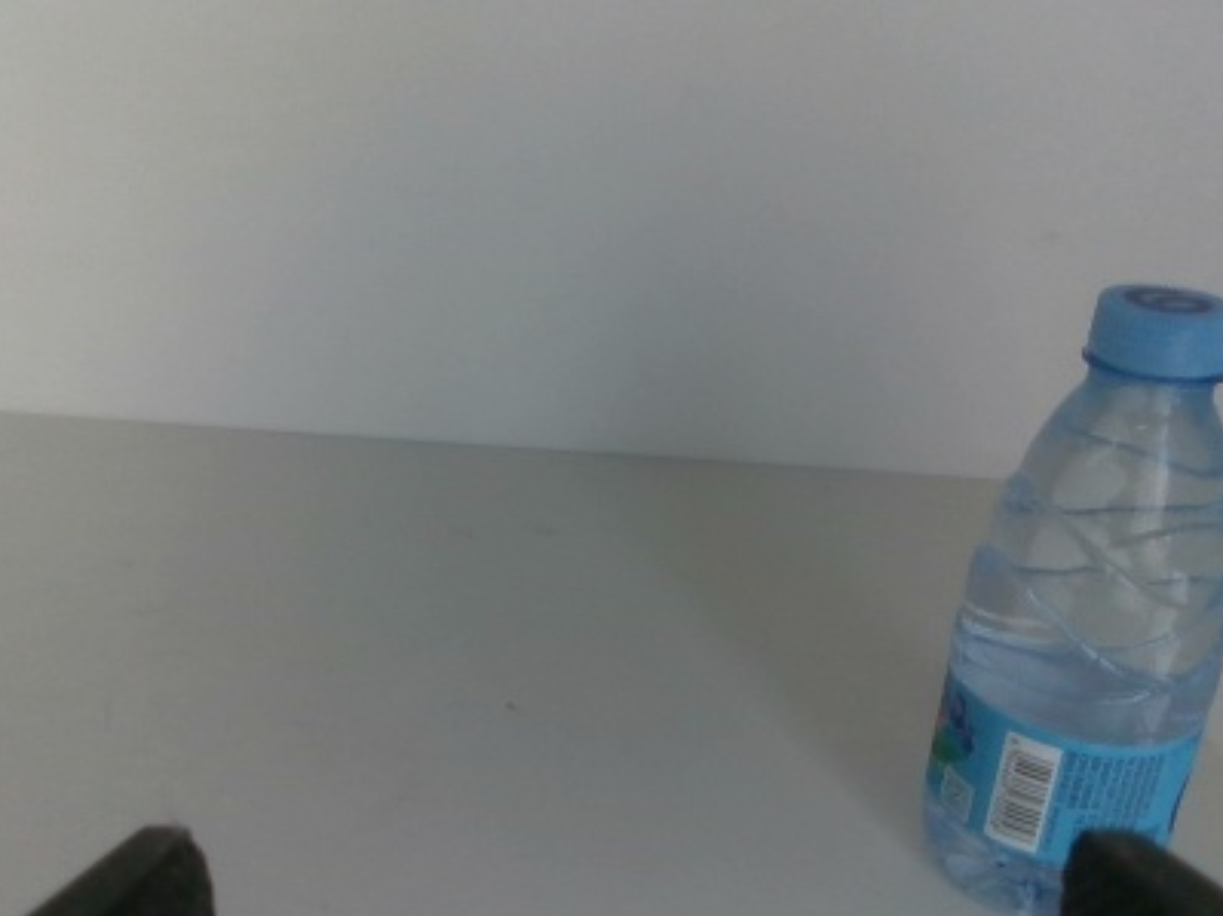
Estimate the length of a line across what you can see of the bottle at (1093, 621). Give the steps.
Real size ≈ 16.3 cm
Edges: (1021, 911), (1177, 290)
Size in pixels = √((1177 − 1021)² + (911 − 290)²) = 640 px
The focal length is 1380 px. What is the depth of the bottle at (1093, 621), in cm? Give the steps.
Distance from the camera = focal length × real size / size in pixels = 1380 × 16.3 / 640 = 35.1 cm
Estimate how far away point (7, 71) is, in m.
0.57
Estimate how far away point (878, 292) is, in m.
0.61
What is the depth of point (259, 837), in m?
0.39
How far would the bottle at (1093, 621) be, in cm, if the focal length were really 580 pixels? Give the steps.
Distance from the camera = focal length × real size / size in pixels = 580 × 16.3 / 640 = 14.8 cm
